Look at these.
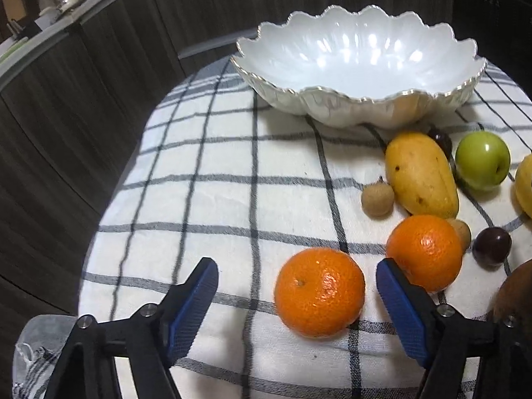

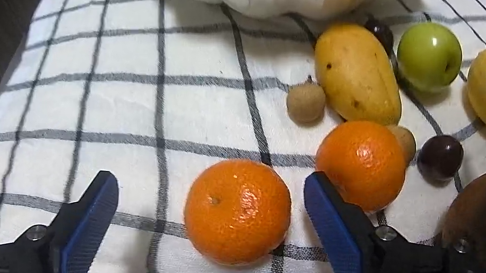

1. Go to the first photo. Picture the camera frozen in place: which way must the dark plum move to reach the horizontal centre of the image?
left
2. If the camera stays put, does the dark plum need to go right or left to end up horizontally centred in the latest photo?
left
